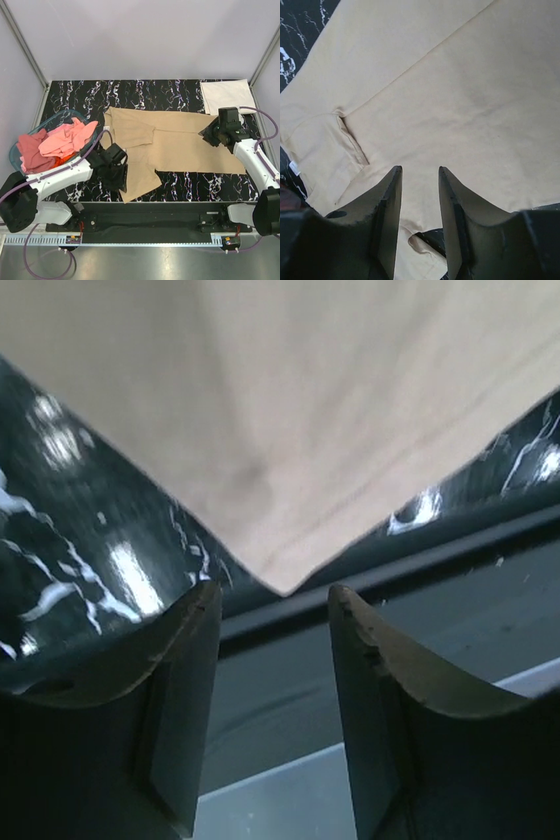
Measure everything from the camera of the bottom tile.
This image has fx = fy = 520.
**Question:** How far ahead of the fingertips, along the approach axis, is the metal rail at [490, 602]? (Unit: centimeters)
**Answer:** 6.4 centimeters

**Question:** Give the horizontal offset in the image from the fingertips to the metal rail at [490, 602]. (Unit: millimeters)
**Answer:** right: 112 millimeters

